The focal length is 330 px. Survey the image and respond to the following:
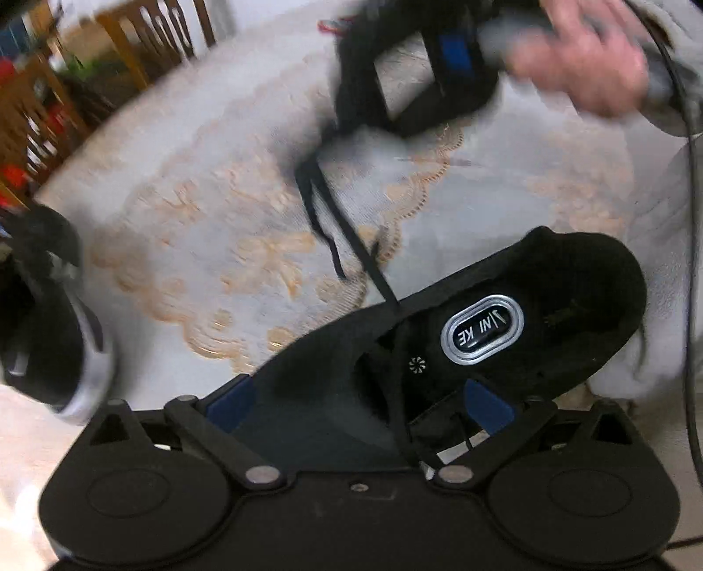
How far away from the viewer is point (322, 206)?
0.289 metres

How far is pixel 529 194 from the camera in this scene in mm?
309

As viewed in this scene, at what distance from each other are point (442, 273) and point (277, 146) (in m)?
0.226

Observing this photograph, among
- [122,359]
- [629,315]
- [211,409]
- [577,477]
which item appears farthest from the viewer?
[122,359]

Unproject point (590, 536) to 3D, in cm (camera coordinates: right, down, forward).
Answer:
(3.9, 4.0, 3.4)

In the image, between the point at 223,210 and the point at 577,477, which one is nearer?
the point at 577,477

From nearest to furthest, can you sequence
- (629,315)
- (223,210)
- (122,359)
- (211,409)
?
(211,409) → (629,315) → (122,359) → (223,210)

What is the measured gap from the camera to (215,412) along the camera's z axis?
101 millimetres

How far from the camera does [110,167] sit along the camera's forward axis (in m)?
0.322

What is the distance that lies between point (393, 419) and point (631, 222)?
1.325 feet

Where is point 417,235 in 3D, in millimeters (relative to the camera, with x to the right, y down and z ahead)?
(50, -58, 280)

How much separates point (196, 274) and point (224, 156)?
0.501 ft

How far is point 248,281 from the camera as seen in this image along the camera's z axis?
0.843 feet

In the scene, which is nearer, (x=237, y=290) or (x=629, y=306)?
(x=629, y=306)

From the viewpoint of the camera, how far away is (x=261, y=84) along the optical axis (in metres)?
0.387

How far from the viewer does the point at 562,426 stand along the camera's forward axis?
78mm

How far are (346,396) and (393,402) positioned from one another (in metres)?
0.024

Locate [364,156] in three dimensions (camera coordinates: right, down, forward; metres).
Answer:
(0.005, -0.152, 0.320)

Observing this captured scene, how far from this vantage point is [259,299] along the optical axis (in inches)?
9.88

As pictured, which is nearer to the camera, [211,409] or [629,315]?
[211,409]

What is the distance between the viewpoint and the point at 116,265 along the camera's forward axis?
261mm

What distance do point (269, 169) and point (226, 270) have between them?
0.122 meters

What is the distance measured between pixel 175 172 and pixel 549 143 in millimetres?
476
